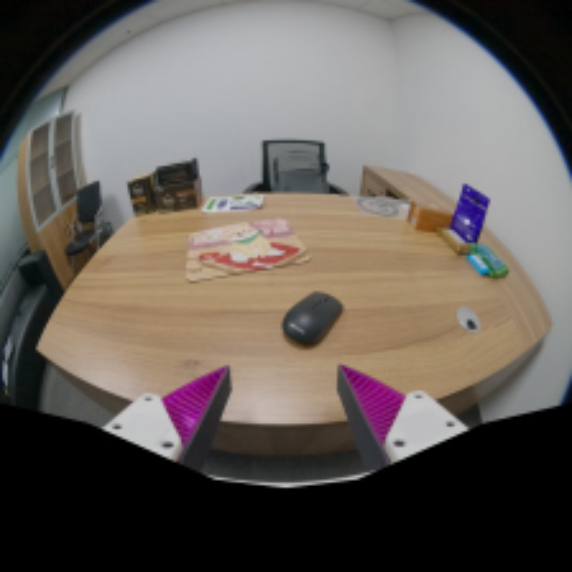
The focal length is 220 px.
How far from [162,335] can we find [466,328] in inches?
21.24

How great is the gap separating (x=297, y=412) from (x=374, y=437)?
18.4cm

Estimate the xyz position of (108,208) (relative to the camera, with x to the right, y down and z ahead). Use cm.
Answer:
(-197.3, -85.2, 175.0)

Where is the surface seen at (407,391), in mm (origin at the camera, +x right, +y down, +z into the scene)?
(164, 145, 244)

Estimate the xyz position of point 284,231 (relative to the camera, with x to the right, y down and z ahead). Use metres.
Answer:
(-0.004, -0.134, 0.544)

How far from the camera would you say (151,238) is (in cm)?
53.4

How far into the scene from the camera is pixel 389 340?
1.014ft

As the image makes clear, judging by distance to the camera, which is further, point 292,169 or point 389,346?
point 292,169

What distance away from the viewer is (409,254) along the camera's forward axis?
49.2cm

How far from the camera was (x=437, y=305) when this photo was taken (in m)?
0.364

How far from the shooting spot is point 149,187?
61.7 cm

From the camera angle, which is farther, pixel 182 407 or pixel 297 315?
pixel 297 315

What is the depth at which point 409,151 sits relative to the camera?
1.394 metres

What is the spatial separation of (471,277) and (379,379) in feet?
1.406

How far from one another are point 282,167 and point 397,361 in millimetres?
1279

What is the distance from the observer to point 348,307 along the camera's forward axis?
0.362 meters

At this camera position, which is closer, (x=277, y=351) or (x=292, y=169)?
(x=277, y=351)

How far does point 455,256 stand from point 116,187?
8.838 feet

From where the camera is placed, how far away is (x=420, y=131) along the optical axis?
1160 mm

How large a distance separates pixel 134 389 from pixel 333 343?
0.298m

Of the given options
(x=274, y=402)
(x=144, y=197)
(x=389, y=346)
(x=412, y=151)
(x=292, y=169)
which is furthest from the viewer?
(x=412, y=151)

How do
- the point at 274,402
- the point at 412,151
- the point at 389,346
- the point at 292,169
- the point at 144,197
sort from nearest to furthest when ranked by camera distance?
the point at 274,402, the point at 389,346, the point at 144,197, the point at 292,169, the point at 412,151

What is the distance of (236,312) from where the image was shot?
0.351m
